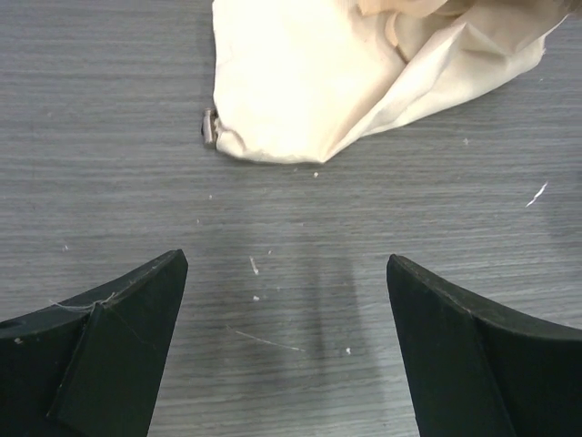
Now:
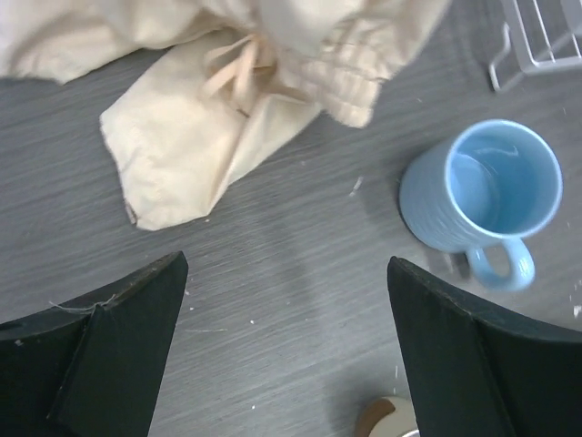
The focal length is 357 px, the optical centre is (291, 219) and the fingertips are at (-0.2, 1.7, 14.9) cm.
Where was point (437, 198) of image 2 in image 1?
out of view
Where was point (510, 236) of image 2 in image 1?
out of view
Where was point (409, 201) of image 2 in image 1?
out of view
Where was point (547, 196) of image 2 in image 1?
out of view
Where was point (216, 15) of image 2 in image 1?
out of view
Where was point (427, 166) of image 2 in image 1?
out of view
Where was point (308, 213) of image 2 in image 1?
[465, 210]
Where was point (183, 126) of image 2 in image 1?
[320, 38]
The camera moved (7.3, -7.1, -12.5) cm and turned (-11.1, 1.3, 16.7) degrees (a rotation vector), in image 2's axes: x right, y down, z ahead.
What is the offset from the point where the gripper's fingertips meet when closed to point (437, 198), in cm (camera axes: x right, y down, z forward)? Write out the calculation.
In image 1: out of view, so can't triangulate
Depth ≈ 27.5 cm
Right of the camera = (x − centre x) × depth / focal length = (437 − 291) × 27.5 / 357 = 11.2 cm
Down from the camera = (y − centre y) × depth / focal length = (198 − 219) × 27.5 / 357 = -1.6 cm
Offset = (right, down, depth) − fingertips = (11.2, -1.6, 27.5) − (-0.2, 1.7, 14.9) = (11.4, -3.3, 12.6) cm
Between the fingers? no
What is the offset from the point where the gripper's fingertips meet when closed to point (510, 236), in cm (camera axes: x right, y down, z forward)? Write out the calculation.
In image 1: out of view, so can't triangulate
Depth ≈ 25.5 cm
Right of the camera ≈ 15.9 cm
Down from the camera ≈ 1.2 cm
Offset = (right, down, depth) − fingertips = (15.9, 1.2, 25.5) − (-0.2, 1.7, 14.9) = (16.1, -0.5, 10.6) cm
Between the fingers? no
